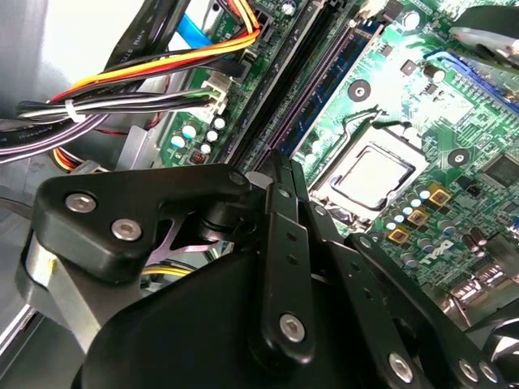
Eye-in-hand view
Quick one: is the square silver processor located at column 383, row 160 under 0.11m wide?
yes
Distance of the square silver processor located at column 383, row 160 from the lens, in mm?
Depth: 188mm.
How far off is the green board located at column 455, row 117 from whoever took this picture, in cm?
Close to 17.6cm.
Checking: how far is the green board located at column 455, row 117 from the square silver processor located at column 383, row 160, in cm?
Close to 4.4cm.
